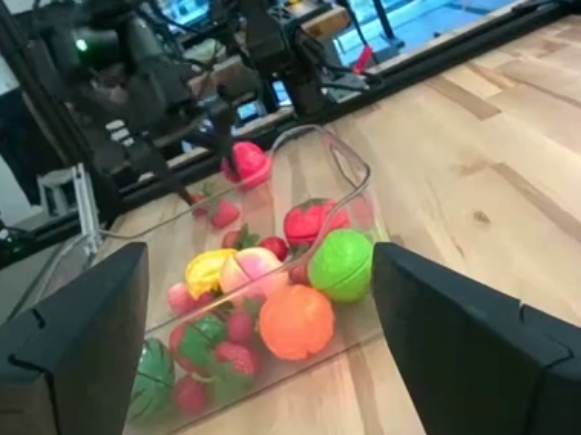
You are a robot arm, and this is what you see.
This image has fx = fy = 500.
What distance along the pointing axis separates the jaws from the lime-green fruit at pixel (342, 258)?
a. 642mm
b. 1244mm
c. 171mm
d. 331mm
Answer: c
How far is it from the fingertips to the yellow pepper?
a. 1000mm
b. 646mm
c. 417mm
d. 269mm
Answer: d
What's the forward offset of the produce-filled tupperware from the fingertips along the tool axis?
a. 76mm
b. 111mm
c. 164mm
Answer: c
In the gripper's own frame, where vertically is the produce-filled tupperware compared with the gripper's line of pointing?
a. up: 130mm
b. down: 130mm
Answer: b
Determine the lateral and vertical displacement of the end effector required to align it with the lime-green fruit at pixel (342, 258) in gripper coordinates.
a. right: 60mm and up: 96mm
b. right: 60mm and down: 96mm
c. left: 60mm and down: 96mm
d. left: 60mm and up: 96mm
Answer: b
